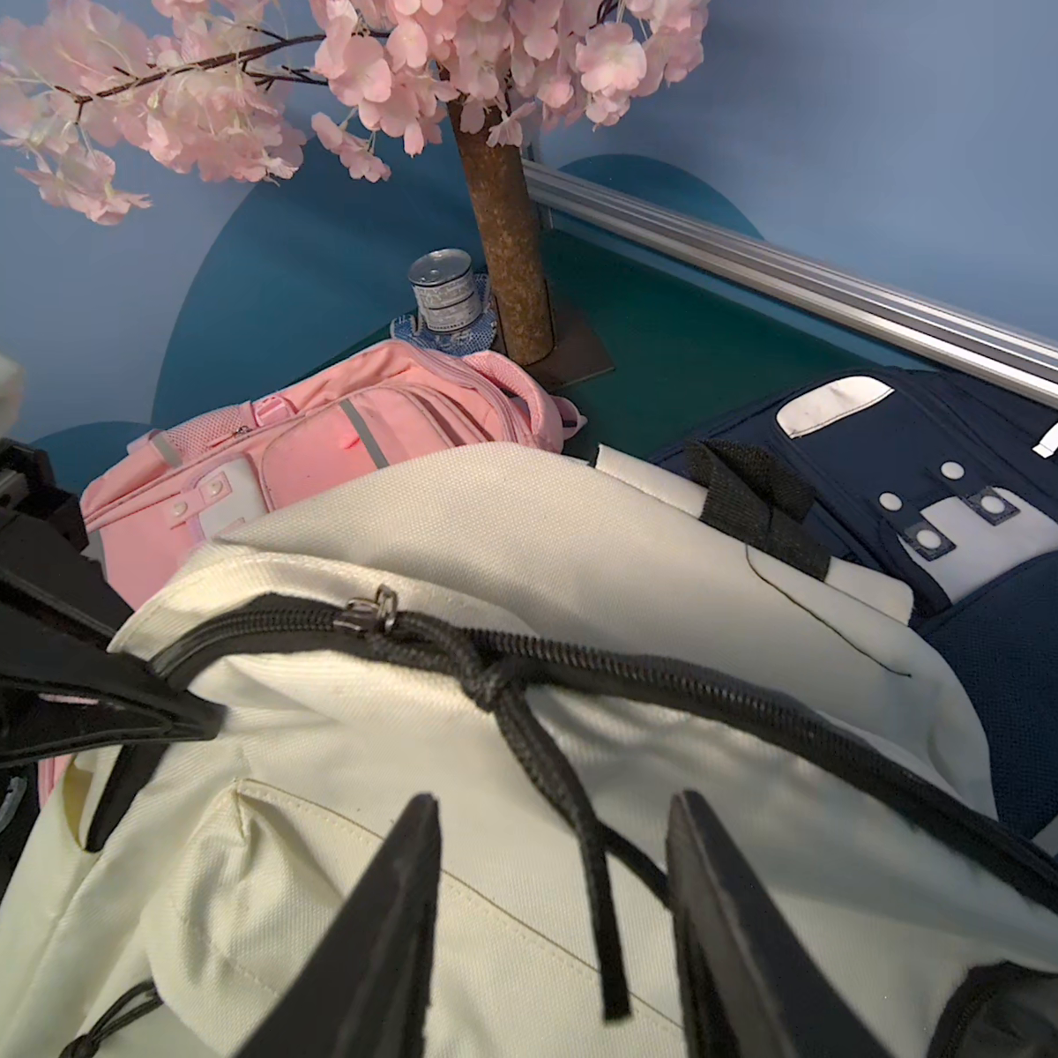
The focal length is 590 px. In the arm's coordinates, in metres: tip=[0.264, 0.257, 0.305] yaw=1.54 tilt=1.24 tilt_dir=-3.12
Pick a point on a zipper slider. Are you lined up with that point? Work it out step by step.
Zipper slider: pixel (368, 614)
Spot straight below the gripper: (617, 1031)
Gap right in the picture ≈ -0.053 m
Gap up in the picture ≈ 0.066 m
Picture right, in the arm's axes = (cos(yaw), sin(yaw)) = (cos(1.54), sin(1.54)) = (0.031, 1.000)
Picture up, in the arm's axes = (-sin(yaw), cos(yaw)) = (-1.000, 0.031)
Move = gap right · picture right + gap up · picture up = -0.053 · (0.031, 1.000) + 0.066 · (-1.000, 0.031) = (-0.068, -0.051) m
New position = tip + move = (0.264, 0.257) + (-0.068, -0.051) = (0.196, 0.206) m
Distance to move = √((-0.068)² + (-0.051)²) = 0.085 m
Lined up (within 0.02 m)? 0.085 ≥ 0.02, so no
